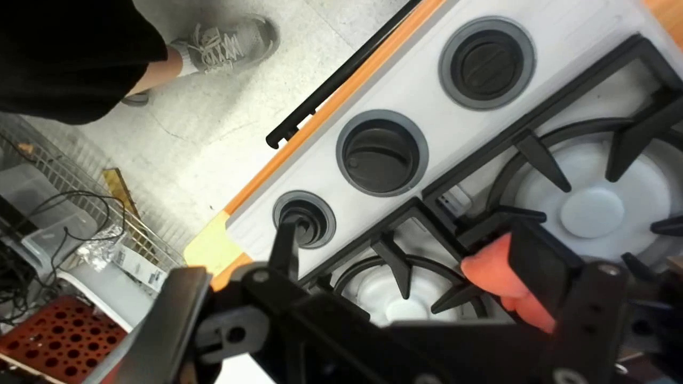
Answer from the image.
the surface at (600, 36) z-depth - 20cm
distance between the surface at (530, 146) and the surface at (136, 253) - 110cm
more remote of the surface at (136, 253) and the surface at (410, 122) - The surface at (136, 253)
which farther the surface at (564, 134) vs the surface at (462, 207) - The surface at (462, 207)
